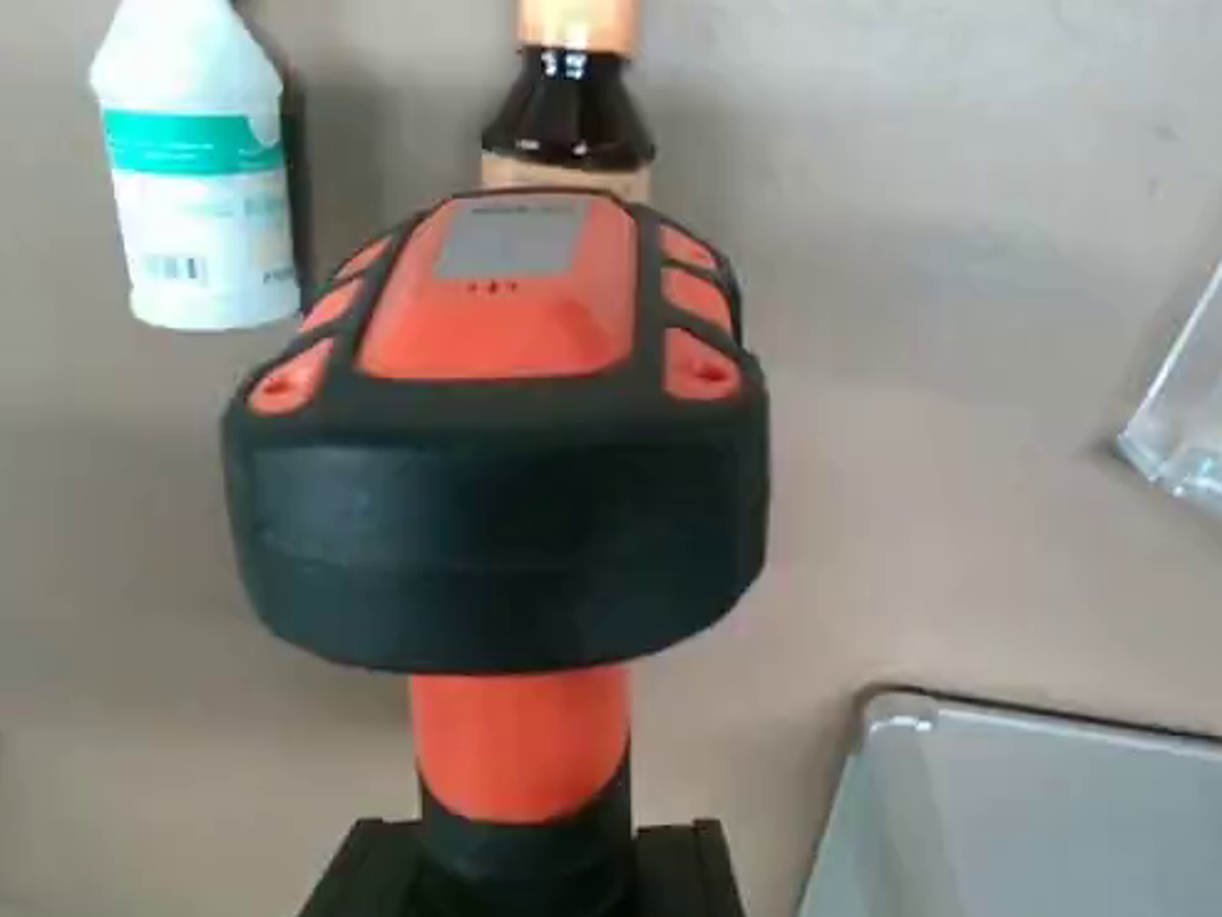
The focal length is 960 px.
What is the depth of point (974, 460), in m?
0.294
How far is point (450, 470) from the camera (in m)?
0.081
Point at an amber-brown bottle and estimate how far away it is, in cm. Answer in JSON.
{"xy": [567, 127], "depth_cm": 22.8}
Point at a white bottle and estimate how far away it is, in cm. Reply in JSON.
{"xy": [185, 83], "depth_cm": 22.9}
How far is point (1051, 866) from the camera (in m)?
0.267
